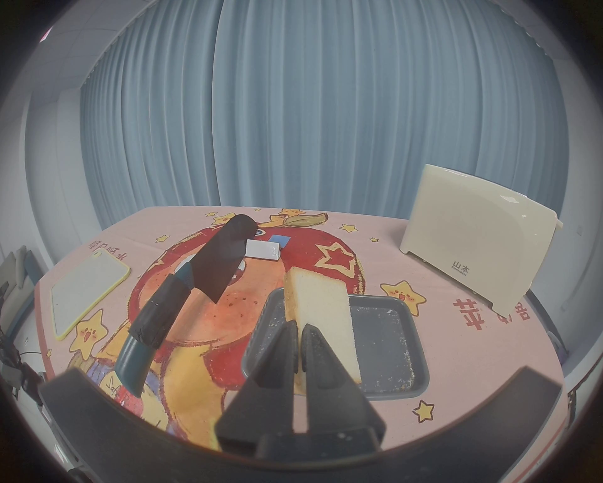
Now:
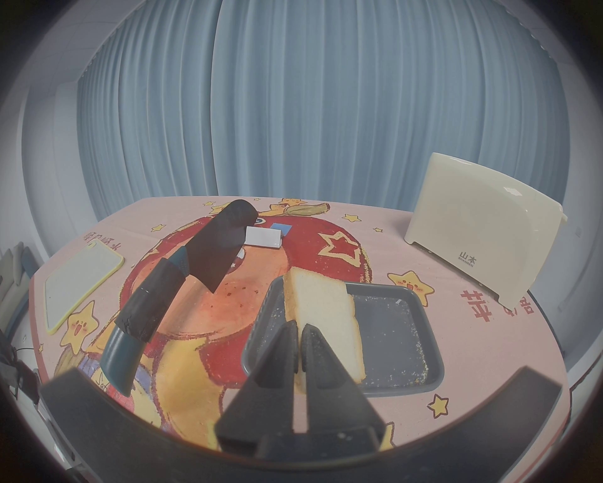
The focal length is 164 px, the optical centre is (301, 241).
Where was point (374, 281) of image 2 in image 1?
[367, 292]
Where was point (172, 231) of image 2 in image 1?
[176, 243]
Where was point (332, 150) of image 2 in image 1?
[331, 159]
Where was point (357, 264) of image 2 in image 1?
[351, 275]
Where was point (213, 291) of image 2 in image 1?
[216, 301]
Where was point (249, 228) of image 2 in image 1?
[249, 241]
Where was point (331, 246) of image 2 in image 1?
[327, 258]
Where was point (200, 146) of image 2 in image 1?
[202, 155]
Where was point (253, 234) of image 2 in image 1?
[253, 247]
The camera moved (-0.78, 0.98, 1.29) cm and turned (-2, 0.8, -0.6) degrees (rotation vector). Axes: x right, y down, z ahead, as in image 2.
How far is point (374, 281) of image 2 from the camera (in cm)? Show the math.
In image 1: (367, 292)
Lens distortion: small
With the camera's turn undone = (367, 292) rotated by (2, -0.8, 0.6) degrees = (363, 286)
Shift in x = 363 - 374 = -11 px
Pixels from centre = 363 - 301 = 62 px
Depth = (focal length × move right - pixels from centre × move ahead) / shift = (164 × (-0.78) - 62 × 1.29) / (-11) = (-127.92 - 79.98) / (-11) = -207.9 / (-11) = 18.9 cm
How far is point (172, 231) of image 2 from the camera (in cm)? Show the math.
In image 1: (176, 243)
Lens distortion: too large to triangulate
Estimated depth ≈ 27.9 cm
